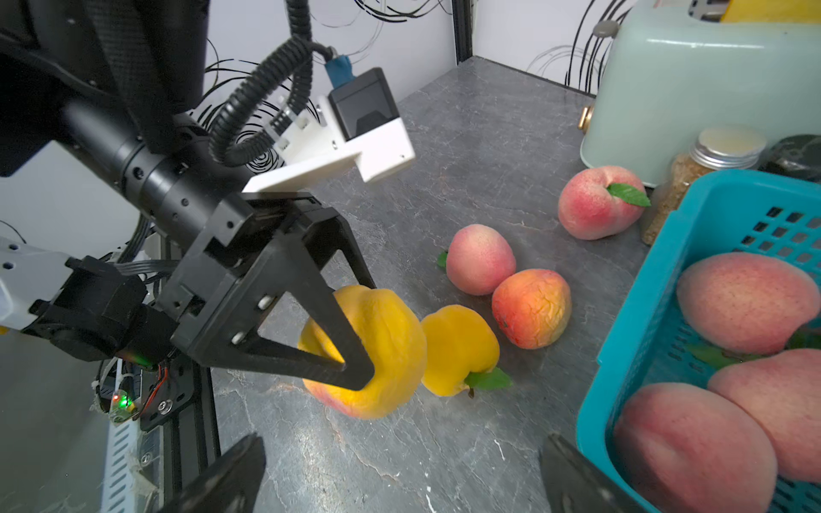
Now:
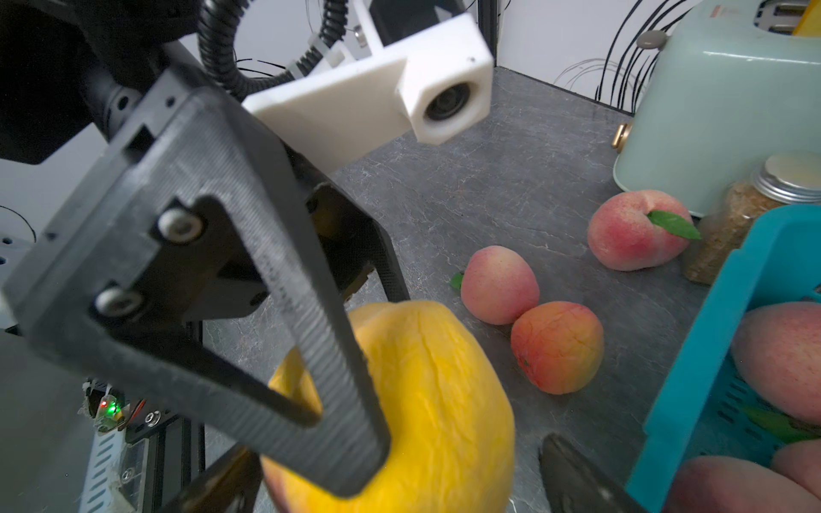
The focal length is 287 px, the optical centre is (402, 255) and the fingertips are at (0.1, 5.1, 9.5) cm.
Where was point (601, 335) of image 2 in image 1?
[568, 295]
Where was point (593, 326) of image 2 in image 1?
[560, 287]
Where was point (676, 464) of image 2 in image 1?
[620, 385]
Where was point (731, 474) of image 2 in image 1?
[670, 393]
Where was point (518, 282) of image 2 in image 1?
[495, 254]
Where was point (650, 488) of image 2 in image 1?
[597, 405]
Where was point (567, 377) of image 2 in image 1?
[539, 333]
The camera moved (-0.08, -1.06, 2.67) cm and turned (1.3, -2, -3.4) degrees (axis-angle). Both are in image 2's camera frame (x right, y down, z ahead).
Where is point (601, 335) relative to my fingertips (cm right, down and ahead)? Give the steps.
Same point in image 1: (568, 295)
Lens distortion: small
Corrected for the turn = (568, 295) rotated by (-1.3, 2, 3.4) degrees = (579, 313)
Parallax in x = 579 - 601 = -22 px
Pixels from centre = 579 - 402 = 177 px
Depth = (focal length * move right - pixels from centre * move ahead) / parallax = (287 * (-0.08) - 177 * 2.67) / (-22) = (-22.96 - 472.59) / (-22) = -495.55 / (-22) = 22.5 cm
Right of the camera: about 15.7 cm
Down from the camera: about 5.9 cm
From the fingertips = (right, down, depth) - fingertips = (15.7, 5.9, 22.5) - (0.1, 5.1, 9.5) = (15.6, 0.8, 13.0) cm
Would closing now pinch that exact spot? no
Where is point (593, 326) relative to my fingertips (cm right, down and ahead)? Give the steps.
Same point in image 1: (560, 287)
Lens distortion: small, but non-square pixels can throw off triangulation
Depth: about 22.6 cm
Right of the camera: about 15.2 cm
Down from the camera: about 5.3 cm
From the fingertips = (right, down, depth) - fingertips = (15.2, 5.3, 22.6) - (0.1, 5.1, 9.5) = (15.1, 0.2, 13.1) cm
Would closing now pinch that exact spot? no
